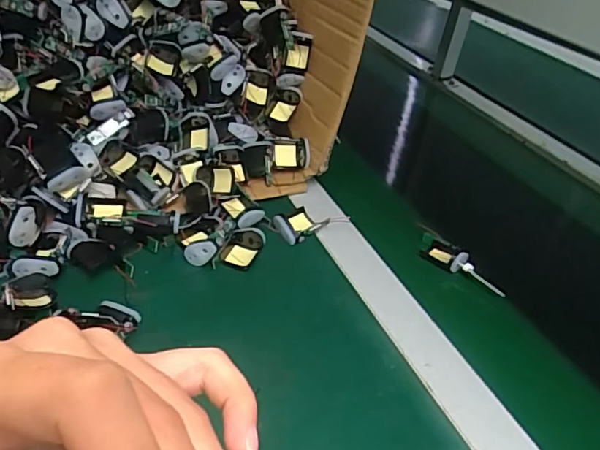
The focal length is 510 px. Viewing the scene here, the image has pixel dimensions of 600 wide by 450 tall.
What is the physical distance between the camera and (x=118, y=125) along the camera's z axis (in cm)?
52.1

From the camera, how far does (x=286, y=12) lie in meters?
0.564

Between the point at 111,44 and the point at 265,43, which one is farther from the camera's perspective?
the point at 265,43

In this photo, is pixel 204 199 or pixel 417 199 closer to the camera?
pixel 204 199

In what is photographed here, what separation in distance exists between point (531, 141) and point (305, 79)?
1.380 ft

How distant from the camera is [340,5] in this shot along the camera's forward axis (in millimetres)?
522

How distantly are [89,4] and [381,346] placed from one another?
1.389 ft

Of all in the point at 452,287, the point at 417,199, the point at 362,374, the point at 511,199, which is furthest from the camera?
the point at 417,199

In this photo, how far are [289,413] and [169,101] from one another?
351mm

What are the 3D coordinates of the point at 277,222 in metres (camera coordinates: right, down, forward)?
(-0.023, -0.003, 0.524)

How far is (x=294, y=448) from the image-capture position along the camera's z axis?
1.131ft

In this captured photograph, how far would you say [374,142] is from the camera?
121.0cm

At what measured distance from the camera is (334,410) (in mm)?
370

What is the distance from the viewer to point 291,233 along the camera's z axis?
1.712ft

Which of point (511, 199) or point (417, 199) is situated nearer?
point (511, 199)

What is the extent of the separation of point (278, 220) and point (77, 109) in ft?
0.763

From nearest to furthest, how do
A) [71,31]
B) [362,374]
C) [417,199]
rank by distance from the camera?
1. [362,374]
2. [71,31]
3. [417,199]

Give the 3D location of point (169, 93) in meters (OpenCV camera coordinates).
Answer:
(-0.138, -0.139, 0.536)

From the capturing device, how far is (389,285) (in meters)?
0.493

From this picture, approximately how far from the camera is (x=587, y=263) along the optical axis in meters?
0.725

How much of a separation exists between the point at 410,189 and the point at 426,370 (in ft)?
1.958

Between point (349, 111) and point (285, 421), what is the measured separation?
0.941 meters

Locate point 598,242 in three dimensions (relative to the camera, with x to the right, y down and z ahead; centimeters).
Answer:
(42.0, 2.4, 71.4)
